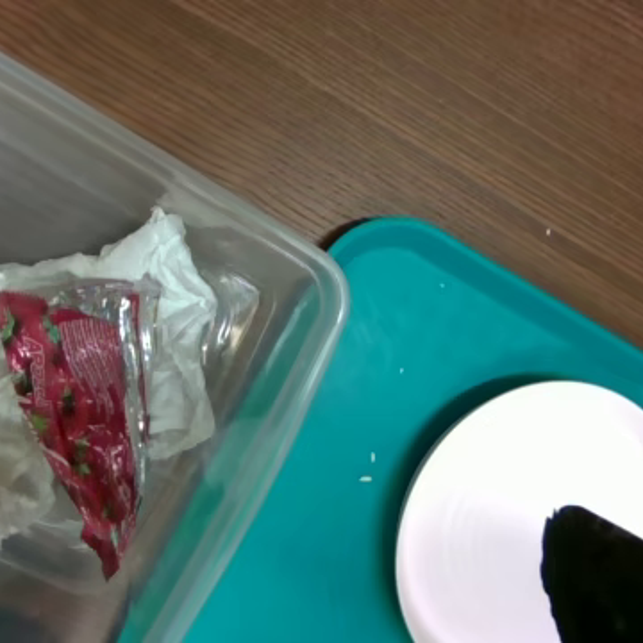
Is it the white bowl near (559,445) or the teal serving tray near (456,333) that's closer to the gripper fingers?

the teal serving tray

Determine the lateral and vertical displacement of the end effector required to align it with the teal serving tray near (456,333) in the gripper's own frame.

right: 4 inches; down: 3 inches

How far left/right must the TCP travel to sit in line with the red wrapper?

left: 3 inches

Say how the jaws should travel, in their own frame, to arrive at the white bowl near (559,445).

right: 7 inches; down: 6 inches; forward: 8 inches

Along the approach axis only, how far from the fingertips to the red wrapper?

6 inches

